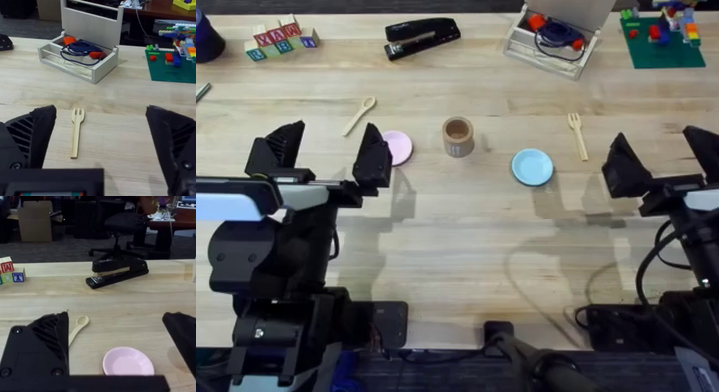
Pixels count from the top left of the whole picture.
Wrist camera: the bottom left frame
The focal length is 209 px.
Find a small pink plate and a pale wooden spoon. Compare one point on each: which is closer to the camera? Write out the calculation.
Small pink plate: at (128, 363), depth ≈ 34.3 cm
Pale wooden spoon: at (78, 329), depth ≈ 41.4 cm
Compare the depths: 34.3 < 41.4
Closer: small pink plate
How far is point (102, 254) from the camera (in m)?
2.78
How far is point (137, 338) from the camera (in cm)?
39.5
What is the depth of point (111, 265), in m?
0.53
